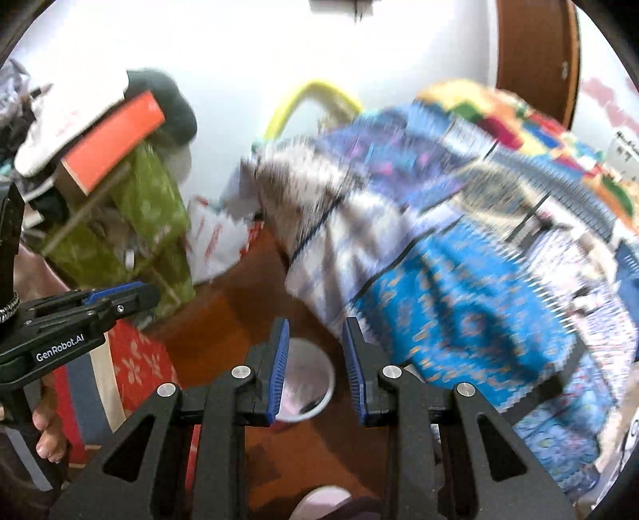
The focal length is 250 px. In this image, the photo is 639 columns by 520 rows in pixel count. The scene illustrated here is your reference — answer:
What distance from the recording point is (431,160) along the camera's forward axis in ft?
1.256

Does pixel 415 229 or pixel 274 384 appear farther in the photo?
pixel 415 229

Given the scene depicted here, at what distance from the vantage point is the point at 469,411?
5.2cm

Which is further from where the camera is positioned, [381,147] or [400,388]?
[381,147]

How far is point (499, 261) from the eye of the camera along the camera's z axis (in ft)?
0.823

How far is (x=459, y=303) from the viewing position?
0.804ft

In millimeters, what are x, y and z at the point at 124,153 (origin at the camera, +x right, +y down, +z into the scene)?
(-393, -234, 366)

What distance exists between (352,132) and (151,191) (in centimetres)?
49.0

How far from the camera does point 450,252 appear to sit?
0.892ft

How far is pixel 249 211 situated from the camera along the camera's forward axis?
618 mm

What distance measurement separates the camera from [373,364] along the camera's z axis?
0.267 feet

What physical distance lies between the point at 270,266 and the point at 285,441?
611 millimetres

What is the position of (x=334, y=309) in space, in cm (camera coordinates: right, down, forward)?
(3.4, 6.8, 37.2)

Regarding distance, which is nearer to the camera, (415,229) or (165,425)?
(165,425)

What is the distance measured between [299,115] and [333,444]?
130.0cm

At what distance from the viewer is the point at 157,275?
724 millimetres

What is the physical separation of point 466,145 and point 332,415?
827mm

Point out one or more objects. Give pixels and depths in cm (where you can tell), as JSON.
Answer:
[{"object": "orange box", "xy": [116, 136]}, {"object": "blue patterned blanket", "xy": [459, 312], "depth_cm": 24.4}]
